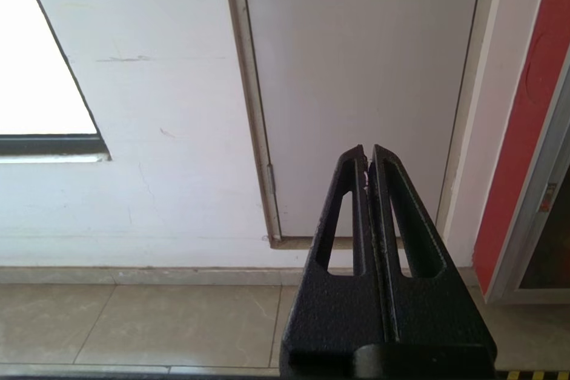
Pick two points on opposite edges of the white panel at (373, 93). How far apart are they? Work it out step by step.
Actual size ≈ 51.1 cm
Opposite edges: (261, 93), (458, 93)
Size in the image = 458 - 261 = 197 px
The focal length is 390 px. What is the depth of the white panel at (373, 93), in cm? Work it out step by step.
Depth = focal length * actual size / size in the image = 390 * 51.1 / 197 = 101.2 cm
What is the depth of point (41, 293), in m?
1.465
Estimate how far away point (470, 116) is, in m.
1.024
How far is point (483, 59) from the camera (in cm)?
92.9
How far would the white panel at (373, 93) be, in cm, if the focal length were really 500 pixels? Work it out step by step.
Depth = focal length * actual size / size in the image = 500 * 51.1 / 197 = 129.7 cm
